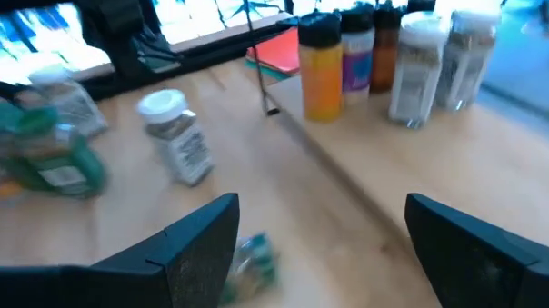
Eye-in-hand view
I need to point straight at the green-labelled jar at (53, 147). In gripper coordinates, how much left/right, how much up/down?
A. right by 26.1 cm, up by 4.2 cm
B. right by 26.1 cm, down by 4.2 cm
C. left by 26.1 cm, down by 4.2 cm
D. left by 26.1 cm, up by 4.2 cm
C
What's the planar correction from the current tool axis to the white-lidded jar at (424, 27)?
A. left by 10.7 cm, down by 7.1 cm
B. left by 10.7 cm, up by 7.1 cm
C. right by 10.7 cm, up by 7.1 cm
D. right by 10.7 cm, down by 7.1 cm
C
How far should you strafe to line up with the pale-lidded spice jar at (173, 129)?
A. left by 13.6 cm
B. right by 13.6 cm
A
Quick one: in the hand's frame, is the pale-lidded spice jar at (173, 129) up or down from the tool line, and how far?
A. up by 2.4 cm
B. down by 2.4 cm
B
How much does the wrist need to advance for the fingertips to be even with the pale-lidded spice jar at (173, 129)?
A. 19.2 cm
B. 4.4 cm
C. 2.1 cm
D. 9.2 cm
A
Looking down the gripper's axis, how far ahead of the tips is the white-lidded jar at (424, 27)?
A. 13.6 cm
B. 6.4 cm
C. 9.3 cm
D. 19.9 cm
D
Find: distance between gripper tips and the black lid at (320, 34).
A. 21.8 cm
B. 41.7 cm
A
